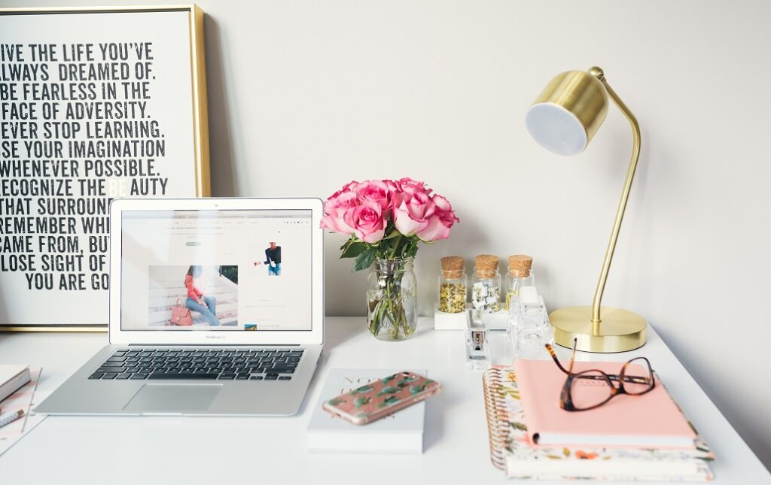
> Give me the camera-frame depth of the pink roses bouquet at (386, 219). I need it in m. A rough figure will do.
1.19 m.
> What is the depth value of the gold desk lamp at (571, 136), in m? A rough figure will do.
1.11 m.
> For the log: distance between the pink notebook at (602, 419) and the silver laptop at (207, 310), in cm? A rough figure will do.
58 cm.
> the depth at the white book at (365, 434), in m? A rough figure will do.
0.94 m.
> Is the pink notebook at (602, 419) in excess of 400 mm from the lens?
Yes.
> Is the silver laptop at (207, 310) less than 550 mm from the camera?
No.
